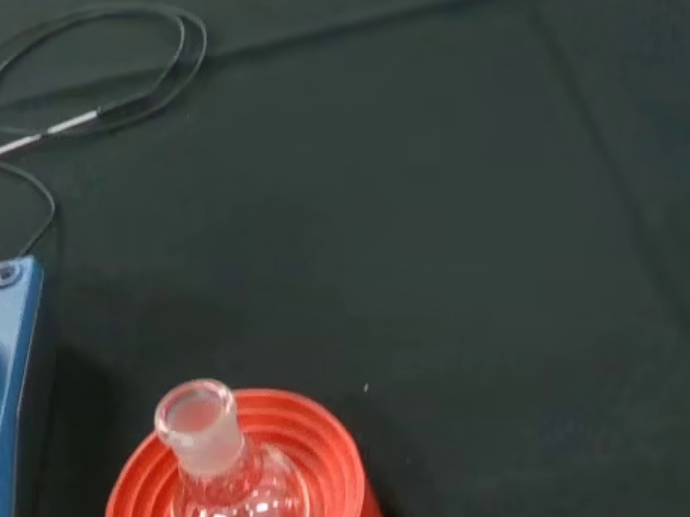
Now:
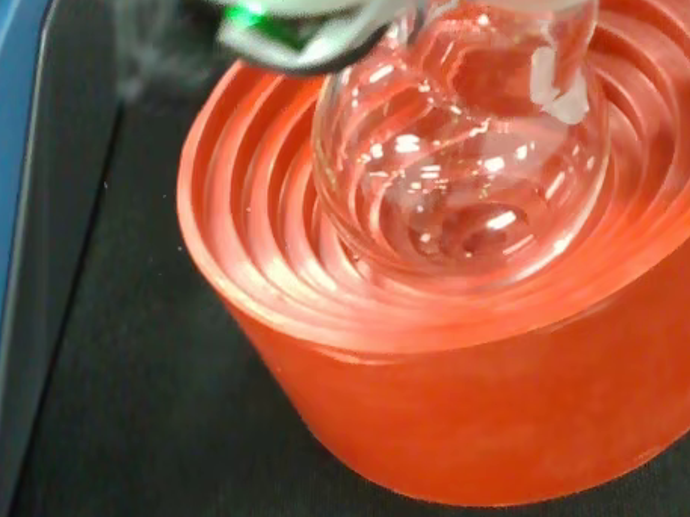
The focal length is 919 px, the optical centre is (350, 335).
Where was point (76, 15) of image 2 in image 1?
[29, 391]
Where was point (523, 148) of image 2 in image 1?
[269, 512]
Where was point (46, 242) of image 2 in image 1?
out of view
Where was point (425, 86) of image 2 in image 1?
[223, 488]
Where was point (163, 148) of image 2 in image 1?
[78, 454]
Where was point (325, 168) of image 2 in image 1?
out of view
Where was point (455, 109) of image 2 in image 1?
[237, 497]
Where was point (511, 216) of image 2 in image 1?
out of view
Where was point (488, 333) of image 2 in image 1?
out of view
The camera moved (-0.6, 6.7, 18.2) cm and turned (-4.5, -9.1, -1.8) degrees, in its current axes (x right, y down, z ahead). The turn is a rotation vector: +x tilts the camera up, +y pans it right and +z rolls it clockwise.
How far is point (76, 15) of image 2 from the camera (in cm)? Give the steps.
Match in image 1: (29, 391)
Lens distortion: small
With the camera's turn undone = (29, 391) rotated by (4.5, 9.1, 1.8) degrees = (185, 310)
Parallax in y = 310 − 15 = 295 px
Pixels from centre = 310 − 335 = -25 px
Depth = (focal length × move down − pixels from centre × move ahead) / parallax = (919 × 6.7 − (-25) × 18.2) / 295 = (6157.3 − (-455)) / 295 = 6612.3 / 295 = 22.4 cm
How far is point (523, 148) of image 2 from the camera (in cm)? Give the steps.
Match in image 1: (269, 512)
Lens distortion: small
With the camera's turn undone = (269, 512) rotated by (4.5, 9.1, 1.8) degrees = (411, 437)
Parallax in y = 437 − 148 = 289 px
Pixels from centre = 437 − 335 = 102 px
Depth = (focal length × move down − pixels from centre × move ahead) / parallax = (919 × 6.7 − 102 × 18.2) / 289 = (6157.3 − 1856.4) / 289 = 4300.9 / 289 = 14.9 cm
